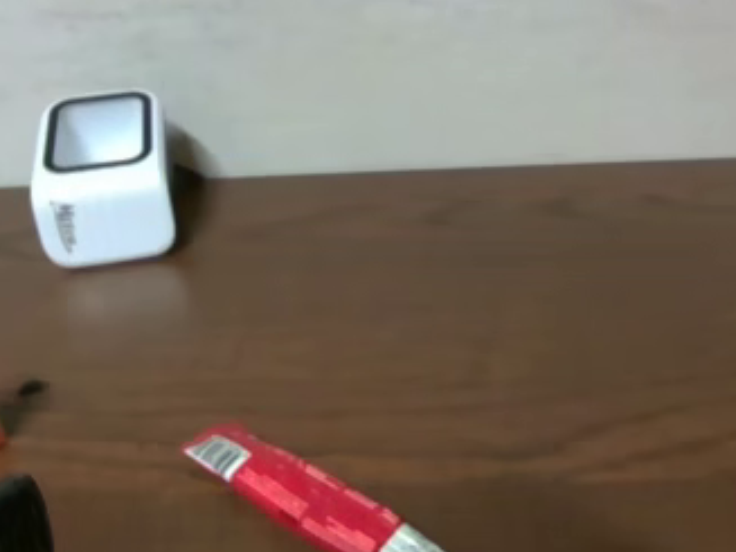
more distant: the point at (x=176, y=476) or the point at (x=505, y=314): point at (x=505, y=314)
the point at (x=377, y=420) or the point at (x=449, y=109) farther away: point at (x=449, y=109)
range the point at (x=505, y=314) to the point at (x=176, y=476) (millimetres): 197
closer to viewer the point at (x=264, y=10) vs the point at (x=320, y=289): point at (x=320, y=289)
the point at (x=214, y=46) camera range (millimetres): 561
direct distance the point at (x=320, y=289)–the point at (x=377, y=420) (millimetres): 126
